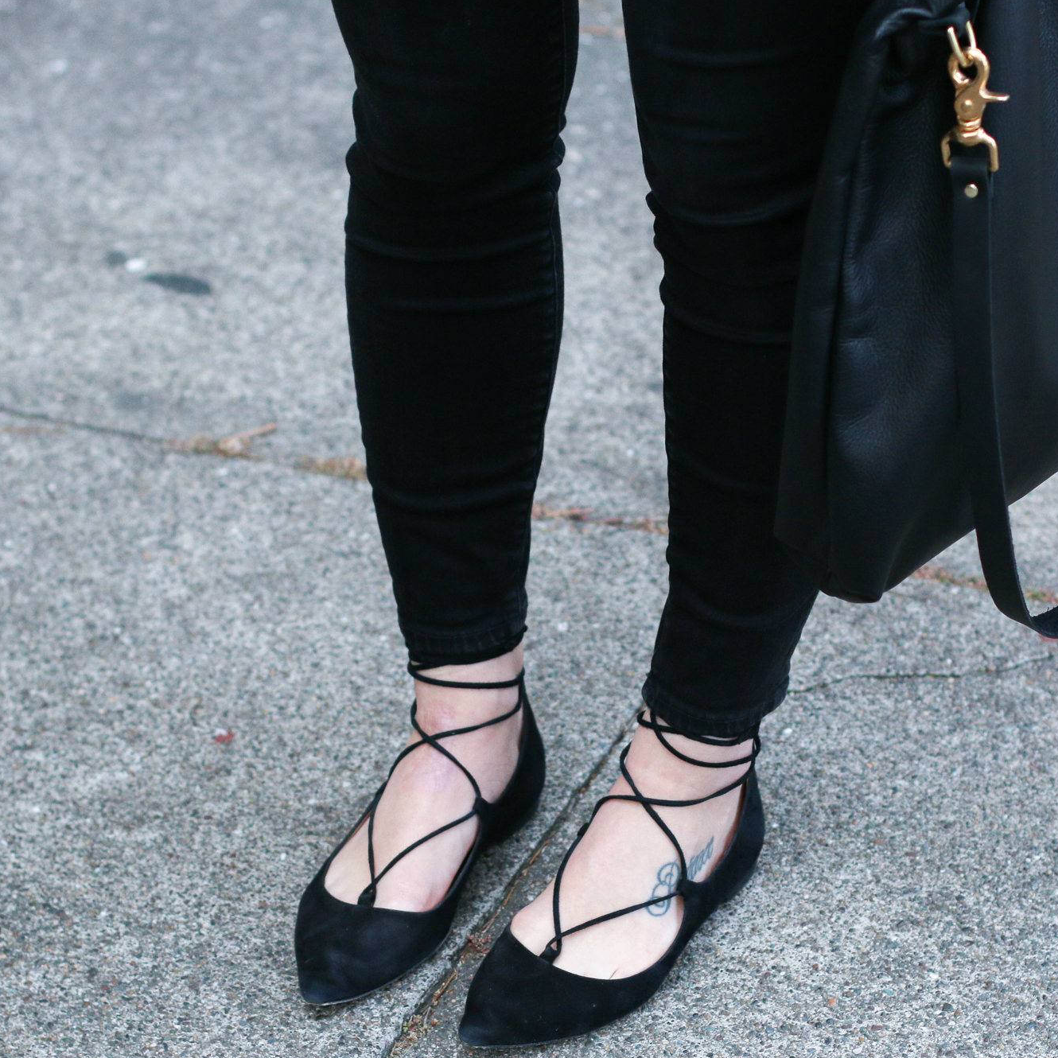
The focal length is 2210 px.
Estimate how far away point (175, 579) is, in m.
1.787
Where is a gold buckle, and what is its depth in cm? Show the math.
Pixel: (969, 97)
Opposite edges: (966, 22), (993, 172)
Apparent size = √((993 − 966)² + (172 − 22)²) = 152 px
Actual size ≈ 7.5 cm
Depth = focal length × actual size / apparent size = 2210 × 7.5 / 152 = 109.0 cm
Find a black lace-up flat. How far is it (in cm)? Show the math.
Pixel: (398, 934)
Opposite edges: (309, 1001), (531, 708)
Apparent size = √((531 − 309)² + (1001 − 708)²) = 368 px
Actual size ≈ 23.7 cm
Depth = focal length × actual size / apparent size = 2210 × 23.7 / 368 = 142.3 cm
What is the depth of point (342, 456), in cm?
195.2
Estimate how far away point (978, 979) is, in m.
1.460
